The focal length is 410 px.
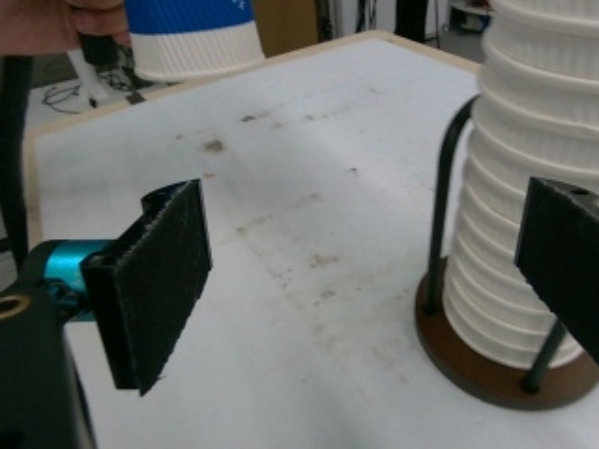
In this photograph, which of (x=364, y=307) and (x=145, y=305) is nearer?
(x=145, y=305)

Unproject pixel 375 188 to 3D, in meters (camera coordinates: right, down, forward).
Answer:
(0.066, -0.031, 0.347)

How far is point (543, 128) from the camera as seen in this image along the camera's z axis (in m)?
0.123

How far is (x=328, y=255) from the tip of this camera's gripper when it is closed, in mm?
183

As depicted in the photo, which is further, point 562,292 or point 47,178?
point 47,178

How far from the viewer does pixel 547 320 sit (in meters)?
0.169

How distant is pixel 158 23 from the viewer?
0.216 m

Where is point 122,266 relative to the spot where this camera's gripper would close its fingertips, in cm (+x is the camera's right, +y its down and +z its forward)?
(-4.6, 0.0, -4.4)

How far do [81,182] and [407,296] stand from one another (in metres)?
0.336

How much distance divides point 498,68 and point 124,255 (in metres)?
0.130

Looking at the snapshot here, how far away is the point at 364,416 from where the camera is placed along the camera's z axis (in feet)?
0.670

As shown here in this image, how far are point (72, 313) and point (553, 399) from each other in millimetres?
207

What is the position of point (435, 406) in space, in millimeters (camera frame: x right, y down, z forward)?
(69, 93, 202)

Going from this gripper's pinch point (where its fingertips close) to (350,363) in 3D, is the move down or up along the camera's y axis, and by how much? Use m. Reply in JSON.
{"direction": "down", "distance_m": 0.072}

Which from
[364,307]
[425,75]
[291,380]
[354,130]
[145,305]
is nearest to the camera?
[145,305]

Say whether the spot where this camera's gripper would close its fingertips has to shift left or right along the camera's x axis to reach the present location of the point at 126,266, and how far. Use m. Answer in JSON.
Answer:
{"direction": "left", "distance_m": 0.046}

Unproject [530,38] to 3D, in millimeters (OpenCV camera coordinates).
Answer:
(70, -56, 117)

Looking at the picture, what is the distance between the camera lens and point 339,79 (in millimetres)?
539

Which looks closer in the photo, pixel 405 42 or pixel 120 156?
pixel 120 156

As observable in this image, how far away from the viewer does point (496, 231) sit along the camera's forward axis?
16.0 centimetres

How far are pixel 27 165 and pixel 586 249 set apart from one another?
521mm

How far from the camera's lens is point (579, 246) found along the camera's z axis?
0.267 ft

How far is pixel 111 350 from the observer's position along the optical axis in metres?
0.073

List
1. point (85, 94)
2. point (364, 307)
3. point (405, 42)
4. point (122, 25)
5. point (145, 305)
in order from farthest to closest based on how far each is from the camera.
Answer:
point (85, 94) > point (405, 42) > point (122, 25) > point (364, 307) > point (145, 305)

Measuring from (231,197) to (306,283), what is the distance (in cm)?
12.5

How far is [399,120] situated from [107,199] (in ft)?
0.989

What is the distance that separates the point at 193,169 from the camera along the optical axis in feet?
1.337
